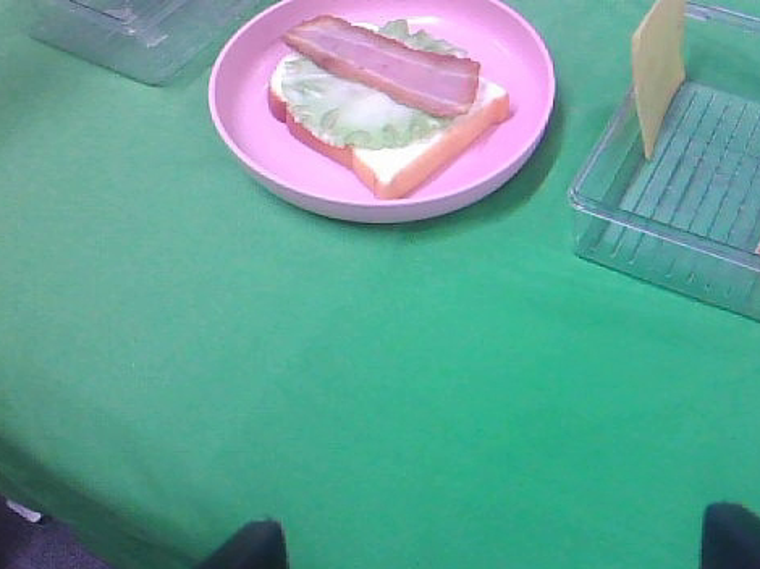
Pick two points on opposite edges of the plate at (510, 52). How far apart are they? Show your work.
Real span: about 19.7 cm
Opposite edges: (211, 111), (550, 111)
Span in the image = 550 - 211 = 339 px
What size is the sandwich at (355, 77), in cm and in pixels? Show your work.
Real span: about 13.6 cm
Opposite edges: (290, 29), (459, 154)
Span in the image = sqrt((459 - 290)^2 + (154 - 29)^2) = 210 px
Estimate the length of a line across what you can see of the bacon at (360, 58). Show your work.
Real span: about 12.9 cm
Opposite edges: (285, 35), (475, 94)
Span in the image = sqrt((475 - 285)^2 + (94 - 35)^2) = 199 px
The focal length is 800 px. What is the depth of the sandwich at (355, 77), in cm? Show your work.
Depth = focal length * real span / span in the image = 800 * 13.6 / 210 = 51.8 cm
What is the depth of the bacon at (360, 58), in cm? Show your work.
Depth = focal length * real span / span in the image = 800 * 12.9 / 199 = 51.9 cm
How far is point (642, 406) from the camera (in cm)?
39.8
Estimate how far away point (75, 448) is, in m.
0.391
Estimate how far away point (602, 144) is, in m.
0.440
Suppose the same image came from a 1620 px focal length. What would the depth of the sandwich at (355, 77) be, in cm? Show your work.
Depth = focal length * real span / span in the image = 1620 * 13.6 / 210 = 104.9 cm
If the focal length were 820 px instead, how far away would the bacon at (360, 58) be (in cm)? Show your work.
Depth = focal length * real span / span in the image = 820 * 12.9 / 199 = 53.2 cm
